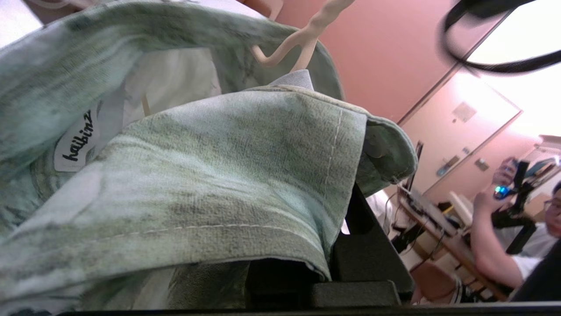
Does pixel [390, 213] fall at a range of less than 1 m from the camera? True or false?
False
